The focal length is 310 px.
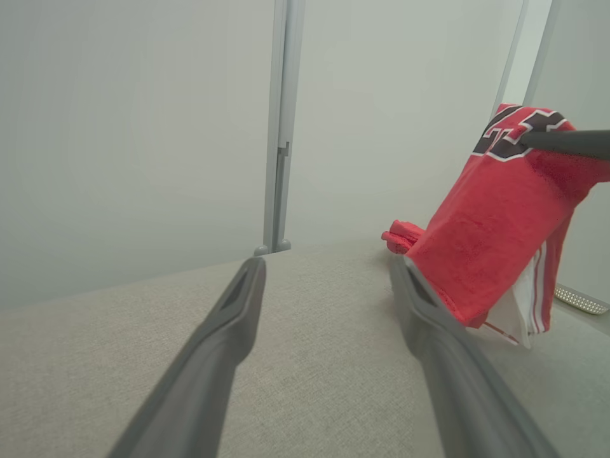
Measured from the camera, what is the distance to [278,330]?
0.300m

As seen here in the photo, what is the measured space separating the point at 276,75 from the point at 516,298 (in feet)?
2.060

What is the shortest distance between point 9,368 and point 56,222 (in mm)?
356

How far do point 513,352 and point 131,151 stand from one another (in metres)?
0.644

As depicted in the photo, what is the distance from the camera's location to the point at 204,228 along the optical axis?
0.690m

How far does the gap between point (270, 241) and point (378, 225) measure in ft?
1.353

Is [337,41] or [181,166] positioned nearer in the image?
[181,166]

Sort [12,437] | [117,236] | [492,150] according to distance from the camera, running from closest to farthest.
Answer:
1. [12,437]
2. [492,150]
3. [117,236]

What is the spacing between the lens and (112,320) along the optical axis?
30.6cm

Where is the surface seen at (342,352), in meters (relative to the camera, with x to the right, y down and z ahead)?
(0.034, 0.114, 0.280)

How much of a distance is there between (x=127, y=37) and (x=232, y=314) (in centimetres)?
60.0

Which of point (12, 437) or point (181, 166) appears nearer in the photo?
point (12, 437)

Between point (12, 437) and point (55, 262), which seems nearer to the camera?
point (12, 437)

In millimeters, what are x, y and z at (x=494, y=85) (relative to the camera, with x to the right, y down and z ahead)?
(736, -559, 1153)

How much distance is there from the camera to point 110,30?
1.630 ft

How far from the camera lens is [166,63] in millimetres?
556

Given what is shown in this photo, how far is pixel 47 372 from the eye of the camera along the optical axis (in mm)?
241

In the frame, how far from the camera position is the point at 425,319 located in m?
0.075

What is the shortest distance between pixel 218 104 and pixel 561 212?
1.942 ft

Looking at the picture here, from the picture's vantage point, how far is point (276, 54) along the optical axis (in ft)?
2.179

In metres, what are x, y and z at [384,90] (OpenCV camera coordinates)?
(0.220, -0.383, 0.858)

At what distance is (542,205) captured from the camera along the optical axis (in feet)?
0.752

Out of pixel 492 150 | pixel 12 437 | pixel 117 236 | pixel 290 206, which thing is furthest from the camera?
pixel 290 206
